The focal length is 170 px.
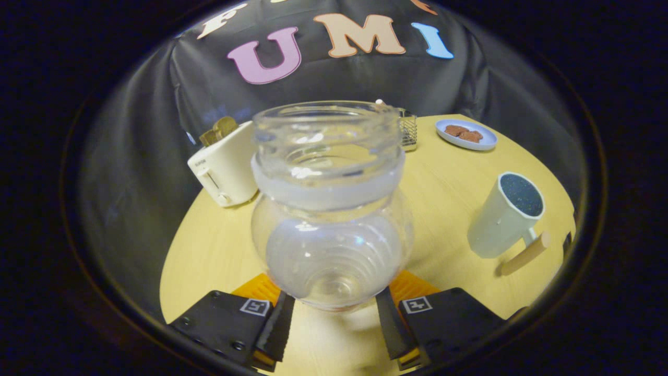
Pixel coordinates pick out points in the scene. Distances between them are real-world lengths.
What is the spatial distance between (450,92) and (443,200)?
749 millimetres

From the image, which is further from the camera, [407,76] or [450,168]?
[407,76]

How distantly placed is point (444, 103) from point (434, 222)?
76.0cm

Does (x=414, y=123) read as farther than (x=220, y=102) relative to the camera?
No

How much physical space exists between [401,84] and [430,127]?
28.2cm

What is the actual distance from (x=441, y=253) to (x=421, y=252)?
0.092 feet

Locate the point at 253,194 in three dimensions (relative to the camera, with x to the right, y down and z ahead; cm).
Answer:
(-18.9, -0.1, 35.1)

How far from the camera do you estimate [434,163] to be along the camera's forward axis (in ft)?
1.09

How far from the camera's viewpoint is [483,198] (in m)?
0.22

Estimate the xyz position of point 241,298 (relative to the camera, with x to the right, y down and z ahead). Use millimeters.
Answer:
(-54, 66, 66)

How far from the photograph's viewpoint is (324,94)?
0.56 metres

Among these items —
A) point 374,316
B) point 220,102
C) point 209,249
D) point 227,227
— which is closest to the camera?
point 374,316

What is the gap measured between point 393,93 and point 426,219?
2.104ft

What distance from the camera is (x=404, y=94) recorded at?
57.5cm

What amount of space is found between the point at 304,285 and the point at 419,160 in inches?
14.68

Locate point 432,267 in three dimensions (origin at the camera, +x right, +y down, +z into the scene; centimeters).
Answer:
(11.5, 10.2, 16.9)

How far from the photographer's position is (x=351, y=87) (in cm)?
55.1

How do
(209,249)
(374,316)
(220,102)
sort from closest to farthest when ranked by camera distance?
(374,316) → (209,249) → (220,102)

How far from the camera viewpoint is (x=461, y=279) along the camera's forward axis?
14.2 centimetres

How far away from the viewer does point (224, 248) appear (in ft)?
0.83

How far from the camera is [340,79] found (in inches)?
20.55

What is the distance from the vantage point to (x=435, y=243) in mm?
194
